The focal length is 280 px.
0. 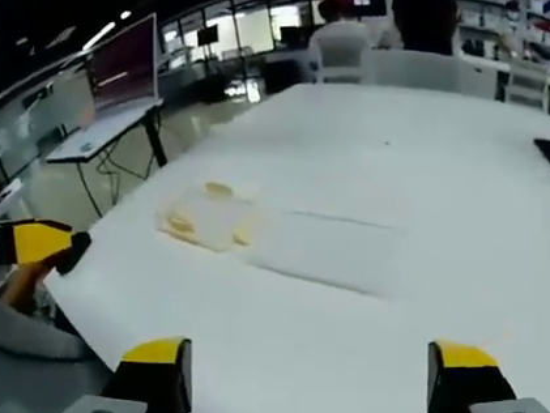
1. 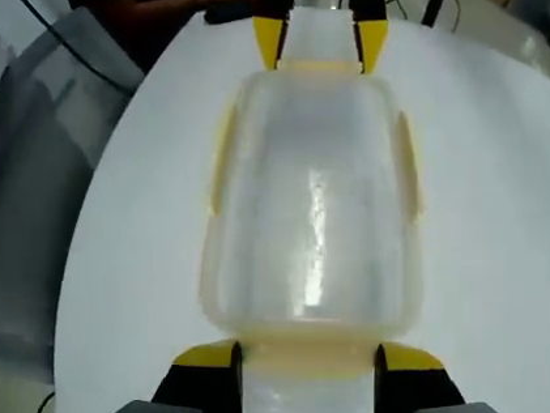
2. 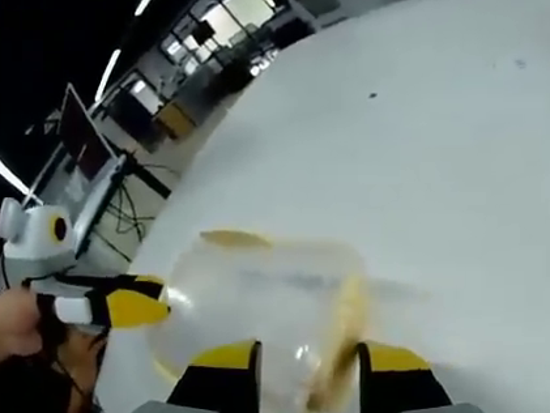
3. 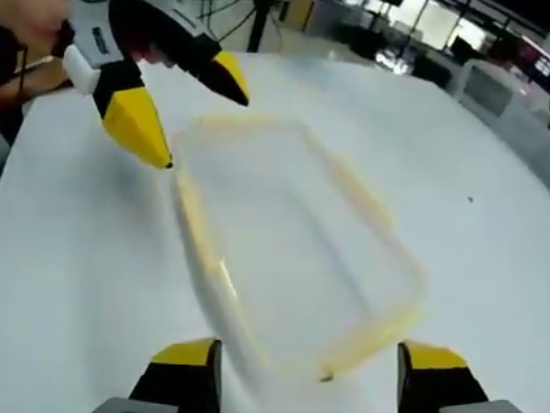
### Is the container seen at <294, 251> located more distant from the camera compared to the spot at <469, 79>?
no

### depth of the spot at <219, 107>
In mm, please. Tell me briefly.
Looks like 346 mm.

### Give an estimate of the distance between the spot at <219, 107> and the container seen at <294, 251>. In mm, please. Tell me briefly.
The distance is about 229 mm.

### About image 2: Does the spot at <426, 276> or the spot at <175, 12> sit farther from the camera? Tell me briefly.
The spot at <175, 12>, it's more distant.

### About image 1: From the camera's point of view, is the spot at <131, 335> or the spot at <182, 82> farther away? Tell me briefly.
It's the spot at <182, 82>.

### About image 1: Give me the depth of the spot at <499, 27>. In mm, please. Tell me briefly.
Roughly 1912 mm.

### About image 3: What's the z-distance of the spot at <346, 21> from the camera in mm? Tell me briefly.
The spot at <346, 21> sits about 3991 mm away.

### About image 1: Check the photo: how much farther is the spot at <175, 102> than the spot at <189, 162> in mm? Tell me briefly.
It's 45 mm farther away.

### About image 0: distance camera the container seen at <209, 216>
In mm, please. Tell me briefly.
435 mm, roughly.

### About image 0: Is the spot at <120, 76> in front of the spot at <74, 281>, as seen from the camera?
no

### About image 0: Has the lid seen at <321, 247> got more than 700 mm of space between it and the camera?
no

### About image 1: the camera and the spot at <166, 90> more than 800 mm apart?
no

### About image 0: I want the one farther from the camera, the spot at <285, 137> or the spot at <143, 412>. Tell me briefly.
That's the spot at <285, 137>.

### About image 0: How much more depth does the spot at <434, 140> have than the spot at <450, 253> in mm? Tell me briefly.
Around 243 mm deeper.

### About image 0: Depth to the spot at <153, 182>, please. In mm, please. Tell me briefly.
Estimated at 599 mm.

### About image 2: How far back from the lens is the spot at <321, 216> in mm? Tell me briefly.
It's about 263 mm away.

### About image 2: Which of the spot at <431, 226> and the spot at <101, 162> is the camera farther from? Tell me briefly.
The spot at <101, 162> is the farther one.

